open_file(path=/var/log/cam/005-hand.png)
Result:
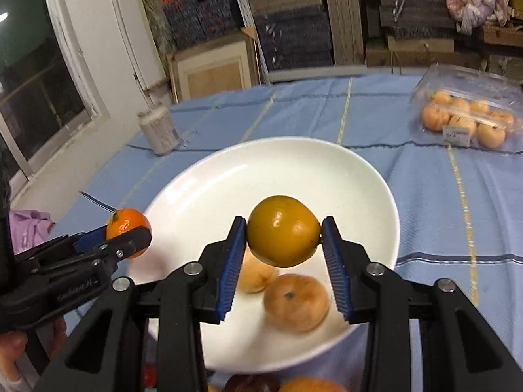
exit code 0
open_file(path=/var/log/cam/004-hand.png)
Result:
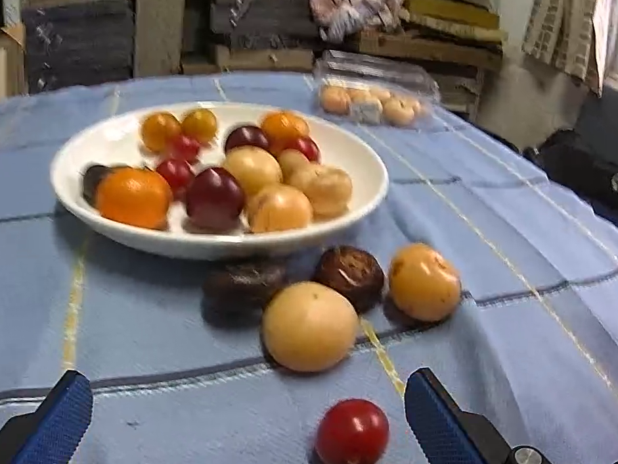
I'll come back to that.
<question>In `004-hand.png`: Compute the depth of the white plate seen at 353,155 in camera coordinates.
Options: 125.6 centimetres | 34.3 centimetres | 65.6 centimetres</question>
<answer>34.3 centimetres</answer>
